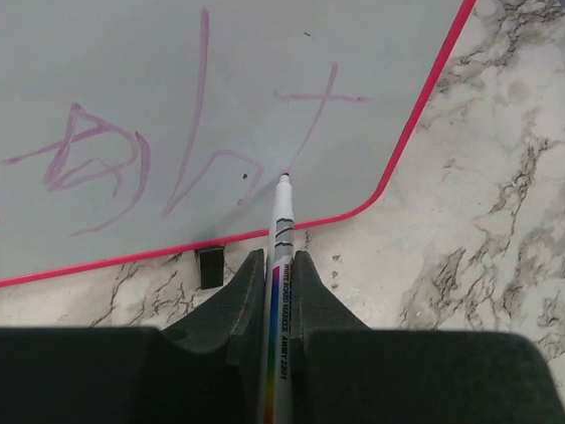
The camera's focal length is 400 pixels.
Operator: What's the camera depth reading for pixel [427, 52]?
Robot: 16.0 cm.
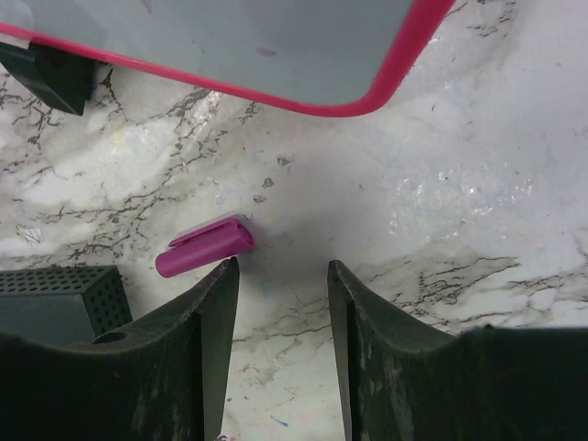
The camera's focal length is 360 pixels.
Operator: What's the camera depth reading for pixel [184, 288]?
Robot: 16.2 cm.
